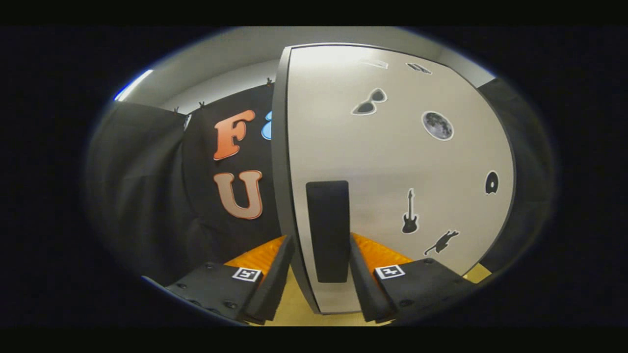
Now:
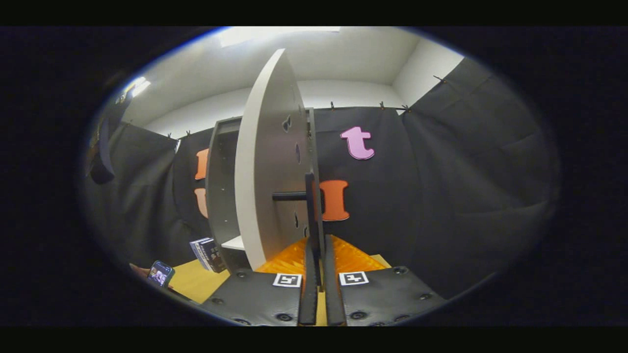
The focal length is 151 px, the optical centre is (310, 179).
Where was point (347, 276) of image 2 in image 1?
on the gripper
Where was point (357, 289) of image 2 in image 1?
on the gripper
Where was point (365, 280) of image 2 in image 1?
on the gripper
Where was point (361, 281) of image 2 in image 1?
on the gripper
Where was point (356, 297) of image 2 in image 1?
on the gripper
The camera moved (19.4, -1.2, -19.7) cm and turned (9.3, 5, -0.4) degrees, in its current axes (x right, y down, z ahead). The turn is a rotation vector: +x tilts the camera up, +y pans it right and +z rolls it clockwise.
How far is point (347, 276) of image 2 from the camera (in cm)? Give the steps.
Same point in image 1: it moves with the camera, so can't triangulate
Depth by eye ≈ 6.5 cm
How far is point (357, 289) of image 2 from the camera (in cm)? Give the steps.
Same point in image 1: it moves with the camera, so can't triangulate
Depth by eye ≈ 5.4 cm
